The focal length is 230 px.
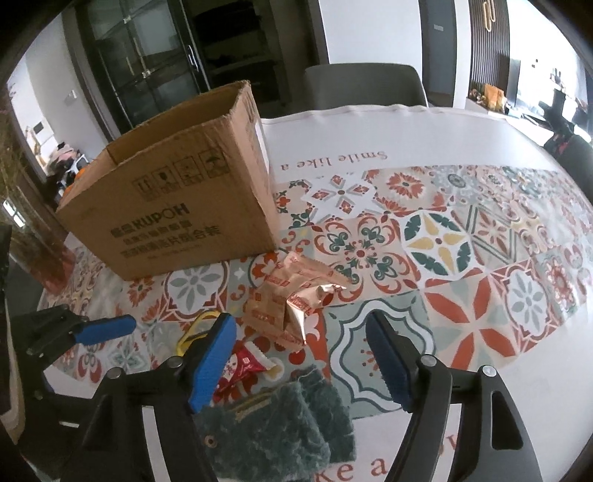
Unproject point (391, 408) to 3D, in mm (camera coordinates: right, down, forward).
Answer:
(71, 118, 138)

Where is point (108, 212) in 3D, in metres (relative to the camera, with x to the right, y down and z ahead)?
(-0.180, -0.041, 0.155)

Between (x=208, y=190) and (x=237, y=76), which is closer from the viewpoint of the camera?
(x=208, y=190)

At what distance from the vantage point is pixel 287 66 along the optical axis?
110.6 cm

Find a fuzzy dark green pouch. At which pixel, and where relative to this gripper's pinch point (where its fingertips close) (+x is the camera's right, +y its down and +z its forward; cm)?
(282, 426), offset (-1.3, 7.5, -1.1)

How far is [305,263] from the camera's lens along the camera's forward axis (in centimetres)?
21.1

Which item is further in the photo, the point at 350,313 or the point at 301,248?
the point at 301,248

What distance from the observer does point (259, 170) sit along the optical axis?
0.18m

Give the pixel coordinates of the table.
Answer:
[500,141]

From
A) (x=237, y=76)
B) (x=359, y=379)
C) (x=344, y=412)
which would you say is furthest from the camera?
(x=237, y=76)

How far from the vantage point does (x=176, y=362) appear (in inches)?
2.78

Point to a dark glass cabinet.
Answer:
(148,63)

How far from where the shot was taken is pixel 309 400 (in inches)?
5.60

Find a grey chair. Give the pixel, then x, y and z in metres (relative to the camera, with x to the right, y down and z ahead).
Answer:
(365, 87), at (0.180, -0.460, 0.484)

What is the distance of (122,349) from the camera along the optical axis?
19.9 cm

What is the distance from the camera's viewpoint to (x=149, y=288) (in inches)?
9.59

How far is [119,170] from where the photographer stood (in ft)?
0.42

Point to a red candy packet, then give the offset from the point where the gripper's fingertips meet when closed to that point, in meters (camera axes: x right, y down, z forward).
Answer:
(245, 367), offset (-0.044, 0.051, 0.031)

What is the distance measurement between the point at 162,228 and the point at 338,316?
18.2cm

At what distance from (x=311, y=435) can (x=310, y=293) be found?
0.11 metres

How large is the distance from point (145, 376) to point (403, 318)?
0.19 metres

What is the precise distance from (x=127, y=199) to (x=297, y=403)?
206 millimetres
